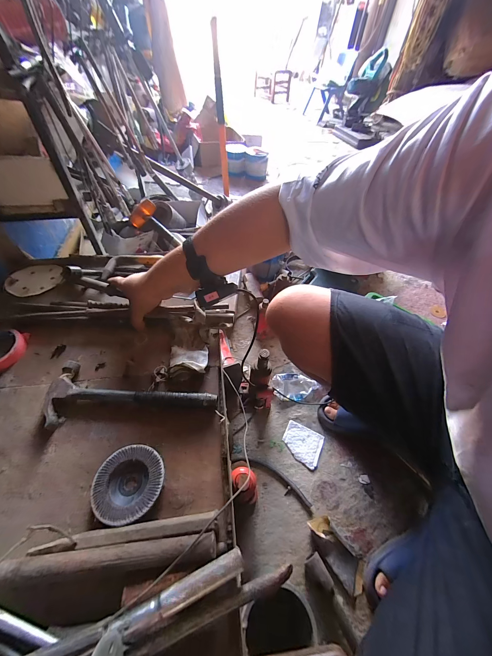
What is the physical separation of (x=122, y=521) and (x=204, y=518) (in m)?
0.108

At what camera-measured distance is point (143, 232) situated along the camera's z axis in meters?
0.954

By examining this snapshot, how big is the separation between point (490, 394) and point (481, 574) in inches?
9.33

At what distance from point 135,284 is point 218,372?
222 mm

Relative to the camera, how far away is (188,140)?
1.965 metres

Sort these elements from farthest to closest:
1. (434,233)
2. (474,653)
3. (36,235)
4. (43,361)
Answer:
(36,235), (43,361), (474,653), (434,233)

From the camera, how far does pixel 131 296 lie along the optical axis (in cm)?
46.3

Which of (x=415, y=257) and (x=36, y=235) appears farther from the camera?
(x=36, y=235)

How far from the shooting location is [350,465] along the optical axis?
0.683 m

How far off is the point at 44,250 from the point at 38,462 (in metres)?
0.795

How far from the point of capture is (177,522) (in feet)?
1.034

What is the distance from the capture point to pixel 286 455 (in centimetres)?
69.1

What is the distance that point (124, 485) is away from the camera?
34.7cm

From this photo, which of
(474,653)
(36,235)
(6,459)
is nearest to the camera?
(474,653)

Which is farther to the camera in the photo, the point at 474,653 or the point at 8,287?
the point at 8,287

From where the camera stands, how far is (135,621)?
24.0 centimetres

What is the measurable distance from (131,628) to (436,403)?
513mm

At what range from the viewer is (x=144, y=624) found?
0.240 meters

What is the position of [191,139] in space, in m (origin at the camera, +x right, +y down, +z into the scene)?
(-0.431, -1.504, 1.960)

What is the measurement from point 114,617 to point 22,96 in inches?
31.02

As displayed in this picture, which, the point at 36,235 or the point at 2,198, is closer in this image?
the point at 2,198

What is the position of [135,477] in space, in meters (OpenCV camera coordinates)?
(-0.160, 0.216, 0.355)

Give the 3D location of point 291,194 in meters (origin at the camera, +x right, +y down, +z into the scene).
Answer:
(0.055, -0.161, 0.295)
